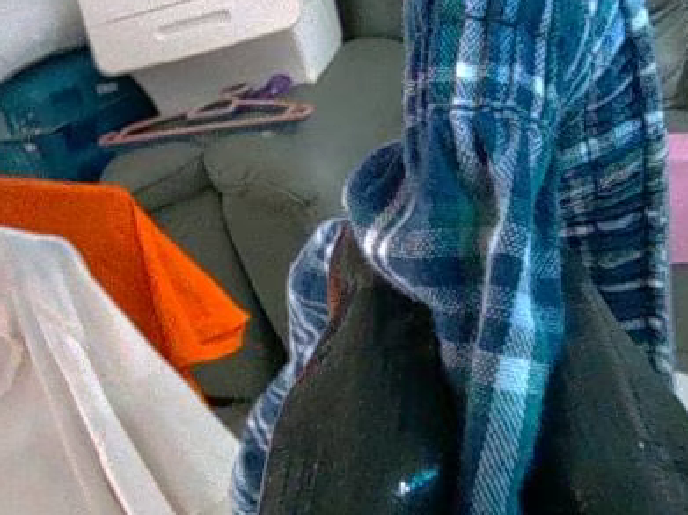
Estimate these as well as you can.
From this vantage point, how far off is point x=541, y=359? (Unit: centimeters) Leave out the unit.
5.9
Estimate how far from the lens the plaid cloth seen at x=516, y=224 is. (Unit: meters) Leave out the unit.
0.061
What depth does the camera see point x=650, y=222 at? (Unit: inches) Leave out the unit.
4.3
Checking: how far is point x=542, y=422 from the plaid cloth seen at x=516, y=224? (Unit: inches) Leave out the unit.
0.7
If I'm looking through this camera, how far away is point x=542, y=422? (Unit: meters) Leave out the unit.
0.060
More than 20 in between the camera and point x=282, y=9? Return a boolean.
True
